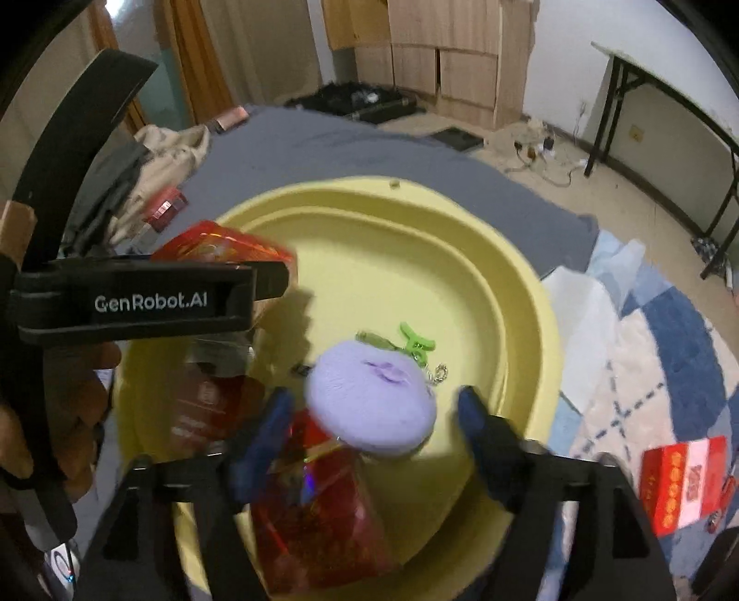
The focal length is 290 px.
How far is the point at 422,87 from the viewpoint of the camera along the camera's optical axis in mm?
1290

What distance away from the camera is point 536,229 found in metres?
0.25

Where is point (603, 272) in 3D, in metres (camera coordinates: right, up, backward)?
(0.213, 0.038, -0.201)

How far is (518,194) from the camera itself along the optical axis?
282 millimetres

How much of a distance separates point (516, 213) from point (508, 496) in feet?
0.91

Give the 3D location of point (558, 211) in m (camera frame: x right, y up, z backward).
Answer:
(0.213, 0.117, -0.265)

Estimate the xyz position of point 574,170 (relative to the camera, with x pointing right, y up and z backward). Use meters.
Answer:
(1.251, 0.882, -1.299)

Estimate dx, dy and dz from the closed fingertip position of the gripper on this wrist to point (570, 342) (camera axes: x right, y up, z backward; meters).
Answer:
(0.137, 0.016, -0.038)

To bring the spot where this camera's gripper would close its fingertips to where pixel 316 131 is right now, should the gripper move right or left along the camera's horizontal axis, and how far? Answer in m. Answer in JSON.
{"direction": "left", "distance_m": 0.093}

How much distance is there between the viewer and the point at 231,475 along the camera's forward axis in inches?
2.47

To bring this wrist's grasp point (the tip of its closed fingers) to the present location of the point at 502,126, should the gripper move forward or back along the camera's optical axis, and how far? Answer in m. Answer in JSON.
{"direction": "forward", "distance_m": 1.169}

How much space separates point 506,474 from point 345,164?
355 millimetres

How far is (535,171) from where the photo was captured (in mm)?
1252

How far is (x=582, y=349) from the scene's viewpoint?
165 mm

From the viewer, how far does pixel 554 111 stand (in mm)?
1139

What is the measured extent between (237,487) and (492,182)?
1.158ft

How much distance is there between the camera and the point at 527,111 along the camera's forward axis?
1268mm

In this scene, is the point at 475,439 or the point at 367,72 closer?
the point at 475,439

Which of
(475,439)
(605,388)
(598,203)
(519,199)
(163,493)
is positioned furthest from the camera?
(598,203)

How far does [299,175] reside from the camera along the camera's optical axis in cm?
32.2

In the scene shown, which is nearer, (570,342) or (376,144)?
(570,342)

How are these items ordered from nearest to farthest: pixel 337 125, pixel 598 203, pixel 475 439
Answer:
pixel 475 439, pixel 337 125, pixel 598 203

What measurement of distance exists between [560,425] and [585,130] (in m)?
1.85

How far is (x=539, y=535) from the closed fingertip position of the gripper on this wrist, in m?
0.10

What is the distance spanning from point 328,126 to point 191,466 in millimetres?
494

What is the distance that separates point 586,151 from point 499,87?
676mm
